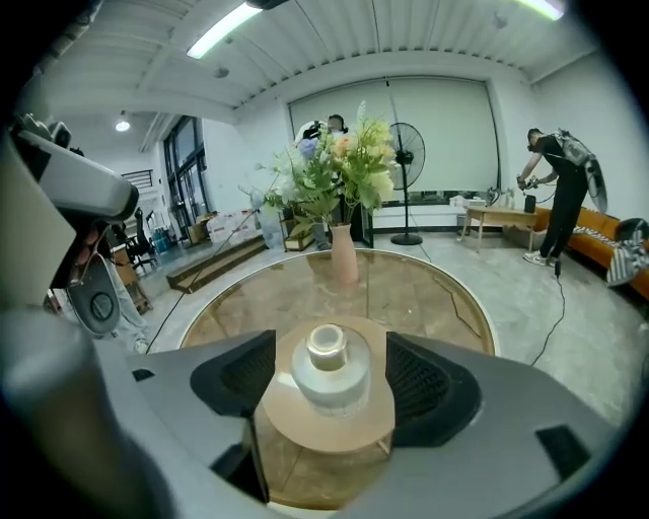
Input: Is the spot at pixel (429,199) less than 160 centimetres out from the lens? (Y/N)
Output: N
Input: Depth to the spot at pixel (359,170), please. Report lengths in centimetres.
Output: 21 centimetres
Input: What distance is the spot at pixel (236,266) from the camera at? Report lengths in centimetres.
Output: 194 centimetres
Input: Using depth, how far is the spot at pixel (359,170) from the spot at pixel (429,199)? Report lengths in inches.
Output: 100 inches
